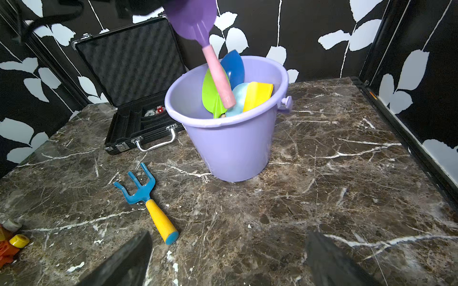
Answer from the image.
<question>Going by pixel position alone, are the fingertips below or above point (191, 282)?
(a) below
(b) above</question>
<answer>(b)</answer>
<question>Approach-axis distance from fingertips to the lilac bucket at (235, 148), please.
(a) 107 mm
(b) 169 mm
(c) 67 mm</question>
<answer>(b)</answer>
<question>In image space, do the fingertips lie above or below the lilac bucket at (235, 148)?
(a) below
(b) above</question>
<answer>(a)</answer>
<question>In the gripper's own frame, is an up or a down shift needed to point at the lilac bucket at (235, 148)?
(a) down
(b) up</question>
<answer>(a)</answer>
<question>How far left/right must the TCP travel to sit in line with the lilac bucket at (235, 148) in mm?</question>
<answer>right by 12 mm</answer>
